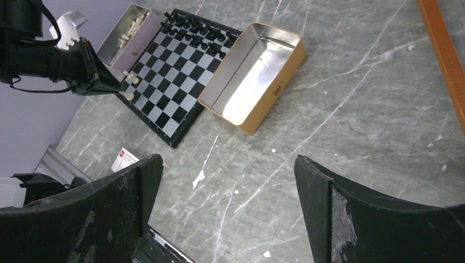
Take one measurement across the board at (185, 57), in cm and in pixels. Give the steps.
Real span ≈ 28.3 cm
Edge pixels: (144, 122), (210, 20)
Span in the image = √((210 - 144)² + (122 - 20)²) = 121 px
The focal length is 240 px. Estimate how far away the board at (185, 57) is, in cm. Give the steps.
Depth = focal length × real span / span in the image = 240 × 28.3 / 121 = 56.1 cm
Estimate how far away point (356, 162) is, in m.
0.343
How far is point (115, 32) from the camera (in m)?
0.692
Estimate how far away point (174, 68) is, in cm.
55.4
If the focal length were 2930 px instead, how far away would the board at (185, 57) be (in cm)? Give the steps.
Depth = focal length × real span / span in the image = 2930 × 28.3 / 121 = 685.3 cm
